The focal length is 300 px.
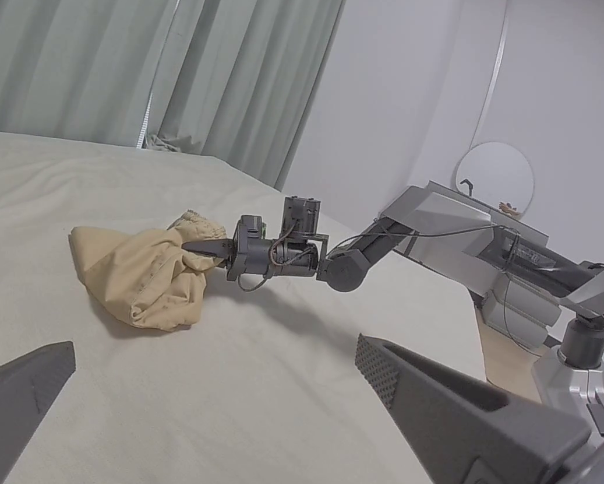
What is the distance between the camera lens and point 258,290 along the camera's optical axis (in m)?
0.550

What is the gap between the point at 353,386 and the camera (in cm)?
43.3

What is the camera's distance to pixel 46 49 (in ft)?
2.117

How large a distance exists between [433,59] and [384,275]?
6.086 ft

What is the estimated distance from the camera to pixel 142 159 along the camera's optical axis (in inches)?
40.80

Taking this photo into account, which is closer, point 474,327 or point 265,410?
point 265,410

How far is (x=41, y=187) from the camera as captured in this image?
0.482 m

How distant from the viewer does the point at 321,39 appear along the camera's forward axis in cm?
195.3

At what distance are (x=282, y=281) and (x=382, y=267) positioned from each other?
475mm

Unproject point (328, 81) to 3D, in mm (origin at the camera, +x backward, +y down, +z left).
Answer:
(-2170, -1209, -253)

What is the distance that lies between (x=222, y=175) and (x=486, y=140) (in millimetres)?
2309

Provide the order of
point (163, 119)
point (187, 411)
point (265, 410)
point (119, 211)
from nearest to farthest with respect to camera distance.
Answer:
point (187, 411) < point (265, 410) < point (119, 211) < point (163, 119)

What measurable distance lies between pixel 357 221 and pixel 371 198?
8.08 inches

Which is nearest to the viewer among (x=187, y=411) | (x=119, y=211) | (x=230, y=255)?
(x=187, y=411)

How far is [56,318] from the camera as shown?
0.269 m

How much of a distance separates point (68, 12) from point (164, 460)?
4.105 ft

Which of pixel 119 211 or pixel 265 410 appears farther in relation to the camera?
pixel 119 211

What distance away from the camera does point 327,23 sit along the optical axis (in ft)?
6.283

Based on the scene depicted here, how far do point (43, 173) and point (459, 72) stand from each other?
9.841 feet

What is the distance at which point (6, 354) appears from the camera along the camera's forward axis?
0.643 feet

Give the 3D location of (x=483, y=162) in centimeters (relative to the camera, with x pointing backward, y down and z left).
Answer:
(-243.8, -60.2, -156.2)

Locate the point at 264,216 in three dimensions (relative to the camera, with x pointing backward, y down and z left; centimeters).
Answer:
(-100.1, -8.5, 12.1)
